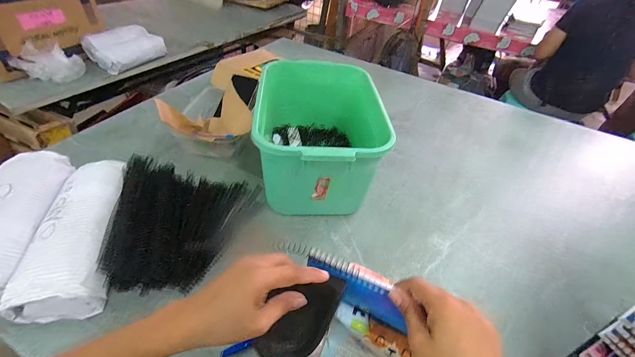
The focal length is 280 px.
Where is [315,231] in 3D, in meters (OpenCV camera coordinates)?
(-0.005, 0.103, 0.539)

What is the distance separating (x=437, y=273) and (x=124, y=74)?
4.531 ft

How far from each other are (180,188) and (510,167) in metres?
0.813

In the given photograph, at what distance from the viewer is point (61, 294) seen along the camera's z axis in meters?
0.356

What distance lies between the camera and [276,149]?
0.428 metres

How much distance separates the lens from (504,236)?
0.570 m

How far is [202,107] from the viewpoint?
74.3 cm

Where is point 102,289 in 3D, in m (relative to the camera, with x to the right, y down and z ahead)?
(-0.298, 0.154, 0.385)

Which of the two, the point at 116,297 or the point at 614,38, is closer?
the point at 116,297

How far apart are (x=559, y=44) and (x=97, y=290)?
2086 millimetres

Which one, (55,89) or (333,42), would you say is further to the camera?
(333,42)

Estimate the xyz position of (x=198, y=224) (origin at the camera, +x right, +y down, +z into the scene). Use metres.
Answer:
(-0.213, 0.083, 0.498)

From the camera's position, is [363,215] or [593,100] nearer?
[363,215]

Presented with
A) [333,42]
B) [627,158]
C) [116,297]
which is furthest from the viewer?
[333,42]

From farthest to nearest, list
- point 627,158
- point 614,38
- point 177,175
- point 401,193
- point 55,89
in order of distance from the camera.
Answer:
point 614,38 → point 55,89 → point 627,158 → point 401,193 → point 177,175

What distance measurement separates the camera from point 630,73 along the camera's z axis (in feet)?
4.578

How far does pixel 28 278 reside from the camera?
1.195 feet

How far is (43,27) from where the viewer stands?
3.509 ft

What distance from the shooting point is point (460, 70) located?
2.185 metres

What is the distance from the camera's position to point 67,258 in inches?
15.21

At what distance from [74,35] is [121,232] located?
129.0 cm

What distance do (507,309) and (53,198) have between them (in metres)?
0.784
